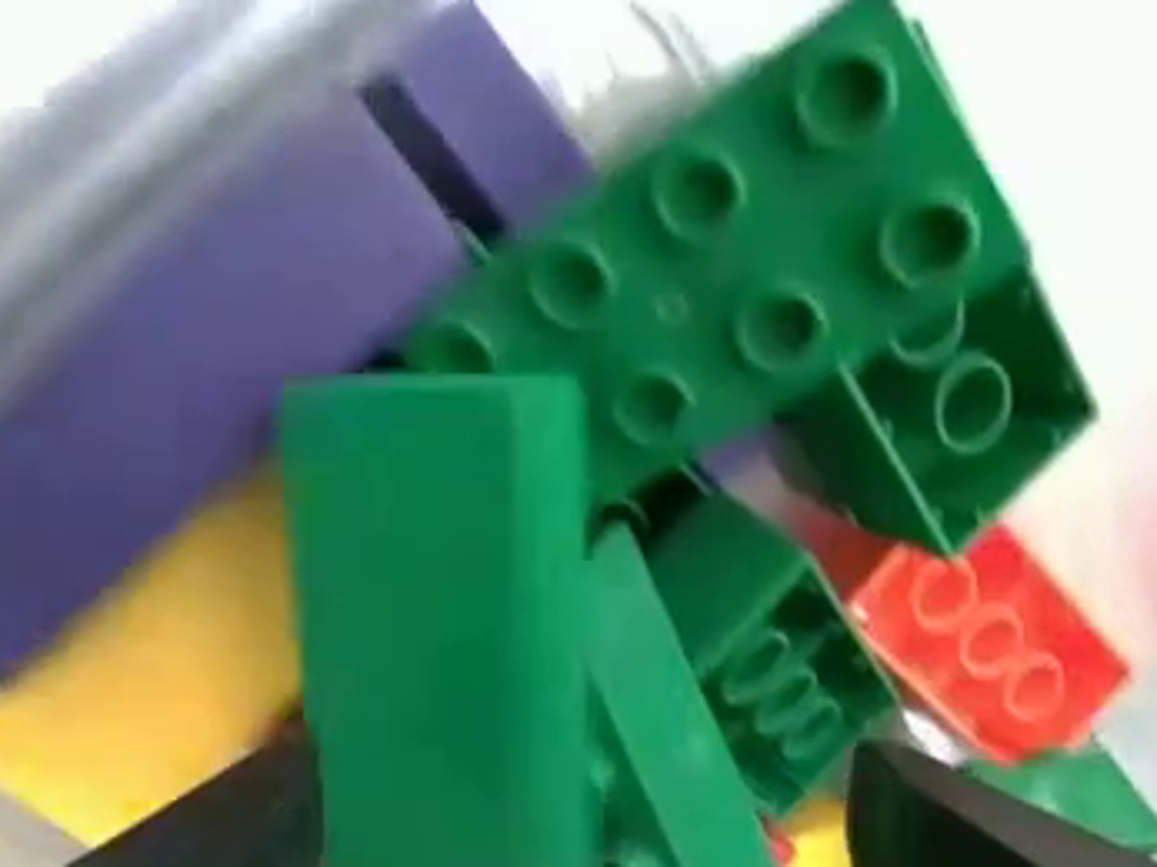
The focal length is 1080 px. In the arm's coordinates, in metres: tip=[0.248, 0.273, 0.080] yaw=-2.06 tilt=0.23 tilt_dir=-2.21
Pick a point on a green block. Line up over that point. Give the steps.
Green block: at (428, 635)
Where the gripper would land: (567, 723)
Offset right in the image ≈ -0.014 m
Offset up in the image ≈ 0.009 m
Image right, in the arm's axes = (cos(yaw), sin(yaw)) = (cos(-2.06), sin(-2.06)) = (-0.470, -0.883)
Image up, in the arm's axes = (-sin(yaw), cos(yaw)) = (0.883, -0.470)
Move = offset right · image right + offset up · image up = -0.014 · (-0.470, -0.883) + 0.009 · (0.883, -0.470) = (0.015, 0.008) m
Target = tip + move = (0.248, 0.273) + (0.015, 0.008) = (0.263, 0.281) m
Distance to move = √(0.015² + 0.008²) = 0.017 m
Lined up before moving (within 0.02 m)? 0.017 < 0.02, so yes
